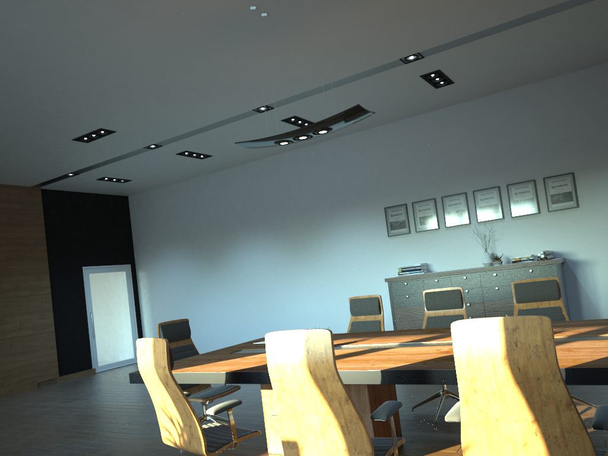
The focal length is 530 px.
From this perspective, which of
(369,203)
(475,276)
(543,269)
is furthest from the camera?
(369,203)

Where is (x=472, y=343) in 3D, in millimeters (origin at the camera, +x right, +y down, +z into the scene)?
(697, 378, 2178)

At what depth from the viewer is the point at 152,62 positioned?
5275mm

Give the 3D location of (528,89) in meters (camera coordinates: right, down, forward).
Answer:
(3.16, -2.29, 7.42)

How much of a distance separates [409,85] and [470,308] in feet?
10.2

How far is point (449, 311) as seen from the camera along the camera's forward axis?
5.04m

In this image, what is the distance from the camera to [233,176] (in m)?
10.3

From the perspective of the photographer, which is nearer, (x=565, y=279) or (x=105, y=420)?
(x=105, y=420)

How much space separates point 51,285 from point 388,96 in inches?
283

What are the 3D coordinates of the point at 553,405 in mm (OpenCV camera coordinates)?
(983, 602, 2070)

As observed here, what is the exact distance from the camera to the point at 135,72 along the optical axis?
548 cm

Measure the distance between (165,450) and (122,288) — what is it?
7363 millimetres

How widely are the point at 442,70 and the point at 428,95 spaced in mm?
892

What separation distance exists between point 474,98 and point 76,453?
22.5 ft

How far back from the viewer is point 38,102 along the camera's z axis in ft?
19.5

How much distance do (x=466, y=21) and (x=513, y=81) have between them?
2371 mm

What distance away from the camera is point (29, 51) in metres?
4.76

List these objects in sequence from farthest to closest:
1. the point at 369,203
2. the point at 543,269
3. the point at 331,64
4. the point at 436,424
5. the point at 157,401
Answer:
the point at 369,203
the point at 543,269
the point at 331,64
the point at 436,424
the point at 157,401

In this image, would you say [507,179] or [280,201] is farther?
[280,201]

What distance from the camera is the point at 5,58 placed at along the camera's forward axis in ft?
15.9

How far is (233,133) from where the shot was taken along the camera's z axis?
26.4 ft

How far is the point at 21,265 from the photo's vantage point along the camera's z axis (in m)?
9.52

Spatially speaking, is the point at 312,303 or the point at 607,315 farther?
the point at 312,303
